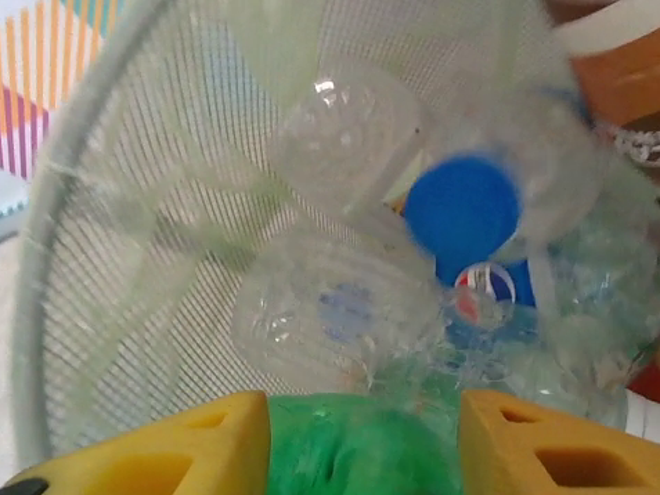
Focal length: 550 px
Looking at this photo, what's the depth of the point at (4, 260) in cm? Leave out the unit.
53.4
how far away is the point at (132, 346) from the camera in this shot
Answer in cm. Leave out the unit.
17.3
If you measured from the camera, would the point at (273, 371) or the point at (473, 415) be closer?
point at (473, 415)
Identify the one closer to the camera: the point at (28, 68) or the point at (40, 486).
point at (40, 486)
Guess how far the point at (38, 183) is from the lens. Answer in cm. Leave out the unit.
15.4
